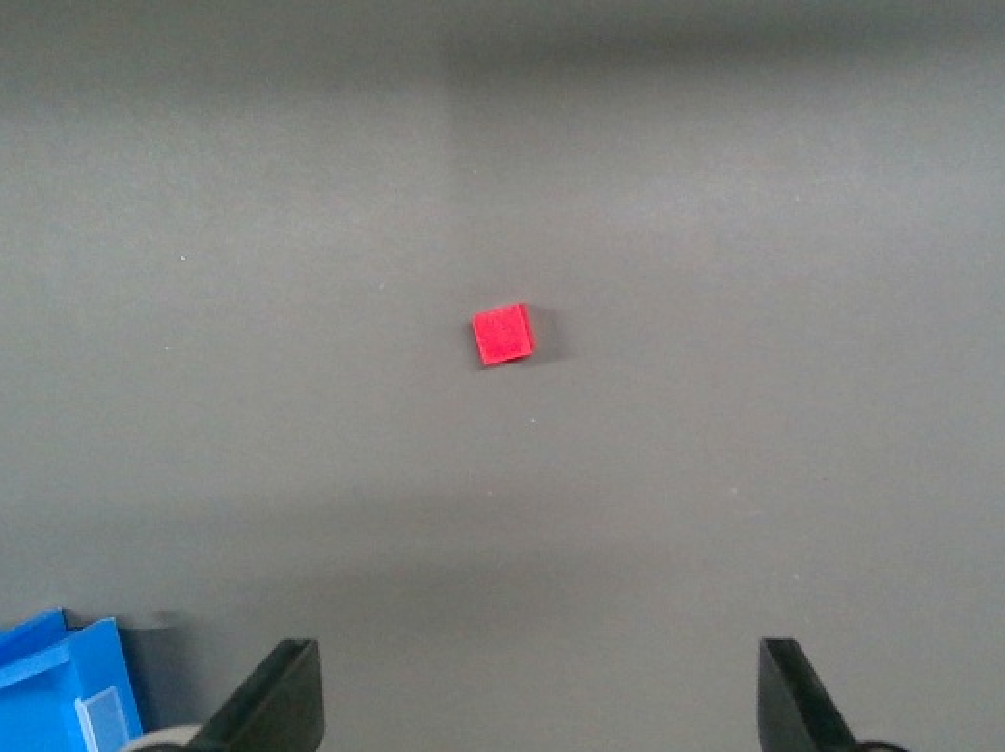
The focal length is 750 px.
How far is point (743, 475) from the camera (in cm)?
57.3
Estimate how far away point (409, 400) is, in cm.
57.4
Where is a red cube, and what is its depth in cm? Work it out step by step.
Location: (502, 328)
Endpoints: (497, 307), (511, 360)
Apparent size = √((511 − 497)² + (360 − 307)²) = 55 px
Real size ≈ 4.0 cm
Distance = focal length × real size ÷ apparent size = 750 × 4.0 ÷ 55 = 54.5 cm
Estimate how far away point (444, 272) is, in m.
0.559
